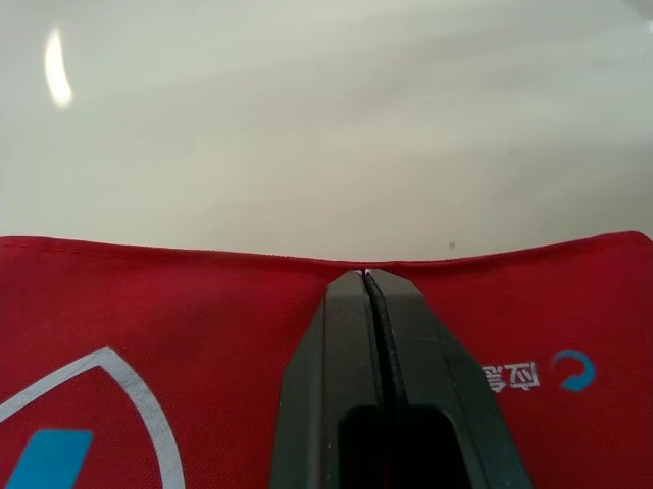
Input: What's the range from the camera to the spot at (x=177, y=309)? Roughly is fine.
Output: 0.11 m
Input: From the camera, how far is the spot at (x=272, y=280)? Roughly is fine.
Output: 0.11 m
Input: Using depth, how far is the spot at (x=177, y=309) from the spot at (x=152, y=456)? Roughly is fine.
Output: 0.04 m
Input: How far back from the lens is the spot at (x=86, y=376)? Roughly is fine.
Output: 0.10 m
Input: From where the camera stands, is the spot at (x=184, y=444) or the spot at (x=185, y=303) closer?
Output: the spot at (x=184, y=444)
